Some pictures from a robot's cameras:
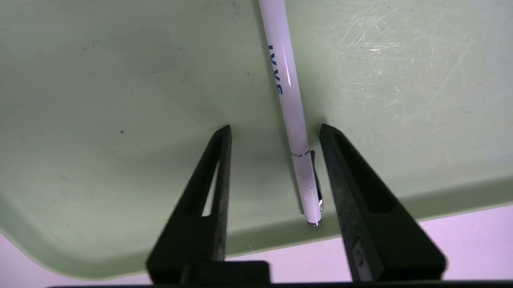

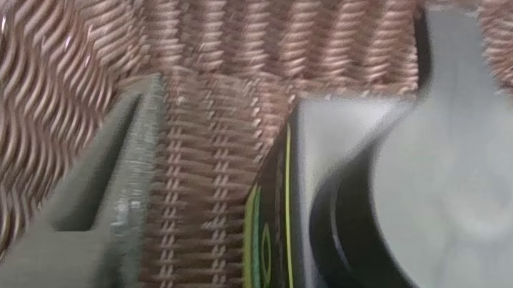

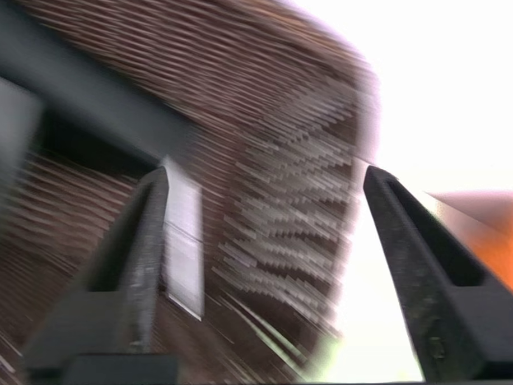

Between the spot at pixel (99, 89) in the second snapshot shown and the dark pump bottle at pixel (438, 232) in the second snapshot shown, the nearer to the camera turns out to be the dark pump bottle at pixel (438, 232) in the second snapshot shown.
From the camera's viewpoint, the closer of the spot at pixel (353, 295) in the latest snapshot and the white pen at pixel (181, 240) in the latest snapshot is the white pen at pixel (181, 240) in the latest snapshot.
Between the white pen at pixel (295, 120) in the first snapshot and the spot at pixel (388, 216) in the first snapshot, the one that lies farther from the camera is the white pen at pixel (295, 120) in the first snapshot.
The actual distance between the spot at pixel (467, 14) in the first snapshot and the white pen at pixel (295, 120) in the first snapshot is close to 0.072 m.
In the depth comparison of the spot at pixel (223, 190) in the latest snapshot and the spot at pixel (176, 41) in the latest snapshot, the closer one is the spot at pixel (176, 41) in the latest snapshot.
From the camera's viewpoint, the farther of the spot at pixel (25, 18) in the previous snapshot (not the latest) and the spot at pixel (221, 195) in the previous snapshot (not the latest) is the spot at pixel (221, 195) in the previous snapshot (not the latest).
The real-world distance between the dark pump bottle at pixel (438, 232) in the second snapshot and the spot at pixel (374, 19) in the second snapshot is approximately 0.159 m.
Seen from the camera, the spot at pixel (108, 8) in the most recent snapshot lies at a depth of 0.205 m.
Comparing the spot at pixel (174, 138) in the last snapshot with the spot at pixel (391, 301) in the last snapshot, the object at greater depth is the spot at pixel (391, 301) in the last snapshot.
